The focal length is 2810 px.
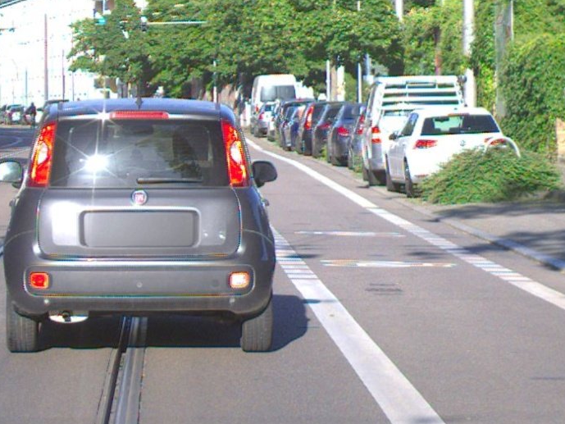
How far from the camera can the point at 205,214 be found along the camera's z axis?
52.0ft

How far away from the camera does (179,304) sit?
15844 millimetres

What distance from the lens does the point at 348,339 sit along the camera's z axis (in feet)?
59.3

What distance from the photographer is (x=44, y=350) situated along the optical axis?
52.8ft

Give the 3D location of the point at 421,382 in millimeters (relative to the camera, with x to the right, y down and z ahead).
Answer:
(753, 916, 15227)

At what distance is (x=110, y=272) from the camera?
15.9 meters

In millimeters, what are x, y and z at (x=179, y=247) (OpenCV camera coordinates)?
(-595, 201, 16165)

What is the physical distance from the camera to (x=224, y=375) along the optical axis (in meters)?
15.5

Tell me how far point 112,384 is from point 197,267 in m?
1.16

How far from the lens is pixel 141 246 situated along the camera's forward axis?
52.9 ft

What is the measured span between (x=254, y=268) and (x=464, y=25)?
62.5m

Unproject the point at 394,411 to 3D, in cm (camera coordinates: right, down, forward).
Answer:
(55, 98, 1395)

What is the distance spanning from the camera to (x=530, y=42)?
6096 cm

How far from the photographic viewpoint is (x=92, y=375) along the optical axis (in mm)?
15493
